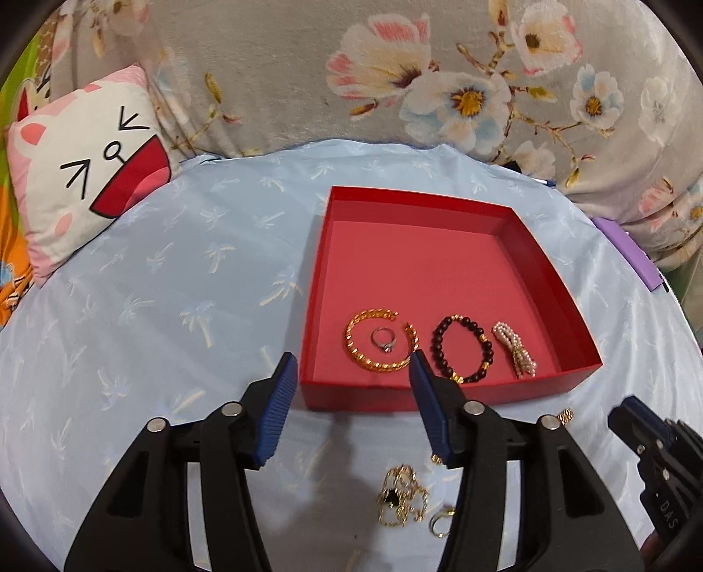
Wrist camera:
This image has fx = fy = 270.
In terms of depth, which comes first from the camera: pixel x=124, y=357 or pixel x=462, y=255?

pixel x=124, y=357

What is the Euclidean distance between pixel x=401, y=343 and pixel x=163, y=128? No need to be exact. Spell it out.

sixty-three centimetres

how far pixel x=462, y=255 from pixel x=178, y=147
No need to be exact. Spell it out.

sixty-one centimetres

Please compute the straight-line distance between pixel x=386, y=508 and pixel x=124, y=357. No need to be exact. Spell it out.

twenty-five centimetres

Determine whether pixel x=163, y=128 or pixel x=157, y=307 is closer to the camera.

pixel x=157, y=307

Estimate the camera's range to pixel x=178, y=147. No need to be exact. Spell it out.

forty-five centimetres

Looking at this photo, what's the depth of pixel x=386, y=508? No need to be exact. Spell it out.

thirteen centimetres

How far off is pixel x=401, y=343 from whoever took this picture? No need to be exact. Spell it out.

twenty-two centimetres

